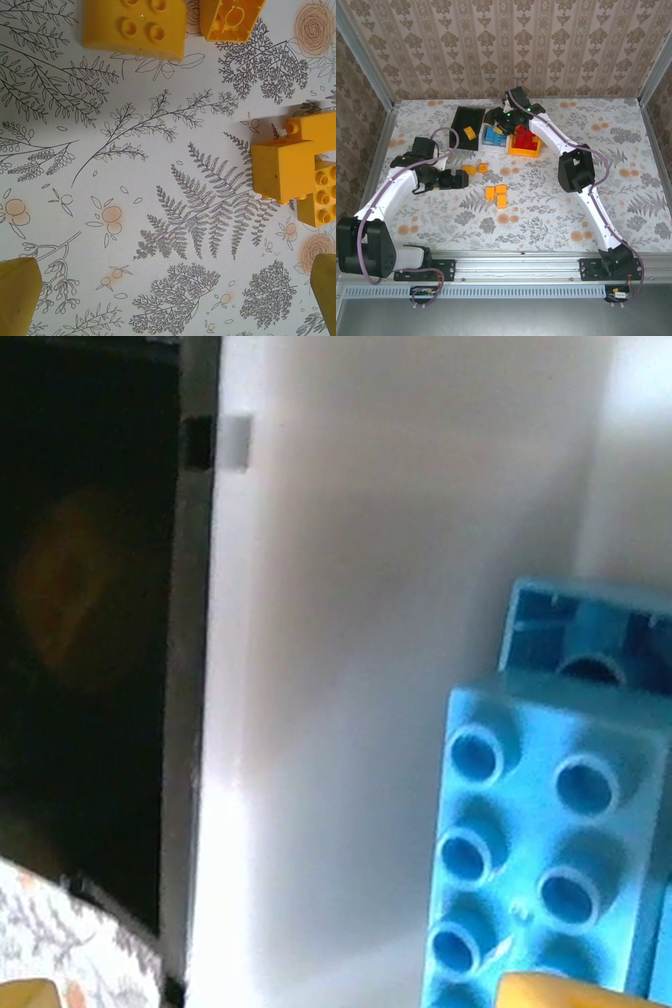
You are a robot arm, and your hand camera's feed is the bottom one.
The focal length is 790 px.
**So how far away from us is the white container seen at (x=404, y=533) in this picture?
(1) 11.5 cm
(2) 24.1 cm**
(1)

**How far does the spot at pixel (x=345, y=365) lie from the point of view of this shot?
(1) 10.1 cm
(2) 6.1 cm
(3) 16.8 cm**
(1)

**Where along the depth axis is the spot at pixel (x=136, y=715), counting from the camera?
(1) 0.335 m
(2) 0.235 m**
(2)

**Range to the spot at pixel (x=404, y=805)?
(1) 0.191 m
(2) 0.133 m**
(2)

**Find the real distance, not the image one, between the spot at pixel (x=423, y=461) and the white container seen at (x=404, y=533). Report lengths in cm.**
1.0 cm

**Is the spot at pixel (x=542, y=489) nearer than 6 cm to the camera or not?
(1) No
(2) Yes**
(1)

